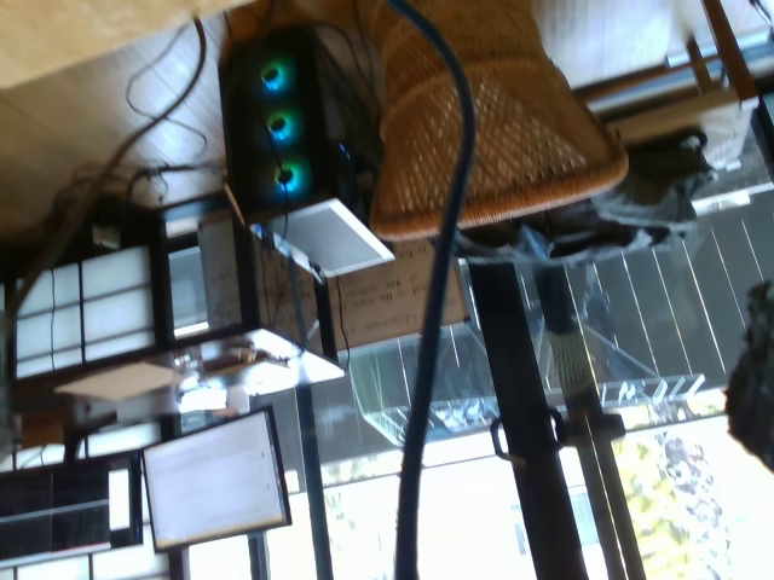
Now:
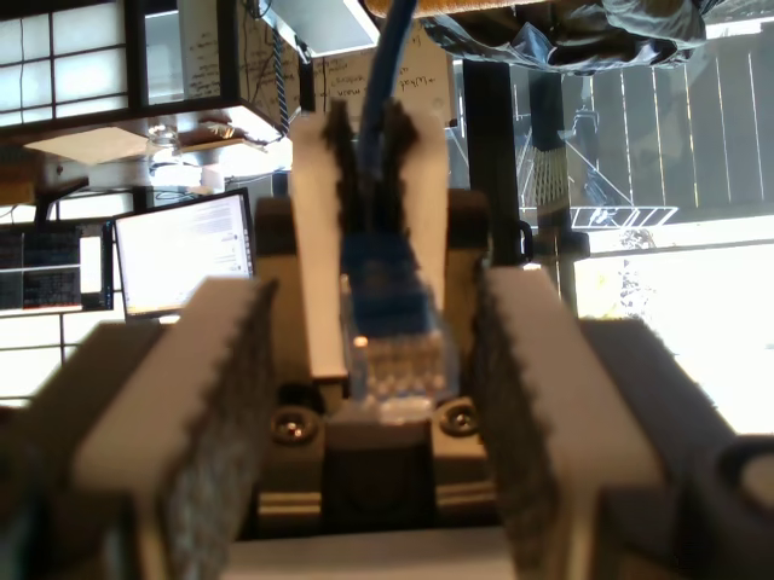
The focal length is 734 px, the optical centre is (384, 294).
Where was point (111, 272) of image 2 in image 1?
[140, 505]
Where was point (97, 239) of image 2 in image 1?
[125, 472]
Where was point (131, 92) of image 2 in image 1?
[157, 327]
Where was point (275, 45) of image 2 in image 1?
[290, 270]
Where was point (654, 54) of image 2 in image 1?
[650, 238]
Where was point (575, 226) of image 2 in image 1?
[604, 403]
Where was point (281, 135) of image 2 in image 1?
[301, 351]
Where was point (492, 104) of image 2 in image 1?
[502, 297]
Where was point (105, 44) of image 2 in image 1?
[132, 284]
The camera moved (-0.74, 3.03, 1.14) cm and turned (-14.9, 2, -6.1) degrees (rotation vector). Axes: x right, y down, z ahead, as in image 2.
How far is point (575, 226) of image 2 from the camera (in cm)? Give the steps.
Match in image 1: (604, 403)
Lens distortion: small
Without the rotation = (604, 403) rotated by (14.9, -2, 6.1) degrees = (572, 232)
Shift in y = 232 − 226 = 6 px, too small to triangulate
Estimated depth ≈ 305.7 cm
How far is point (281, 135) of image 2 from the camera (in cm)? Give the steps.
Match in image 1: (301, 351)
Lens distortion: small
Without the rotation = (301, 351) rotated by (14.9, -2, 6.1) degrees = (278, 148)
Shift in y = 148 − 135 = 13 px
Pixels from centre = 148 − 294 = -146 px
Depth = (focal length × move down − pixels from centre × move ahead) ÷ shift = (734 × 3.03 − (-146) × 1.14) ÷ 13 = (2224.02 − (-166.44)) ÷ 13 = 2390.46 ÷ 13 = 183.9 cm
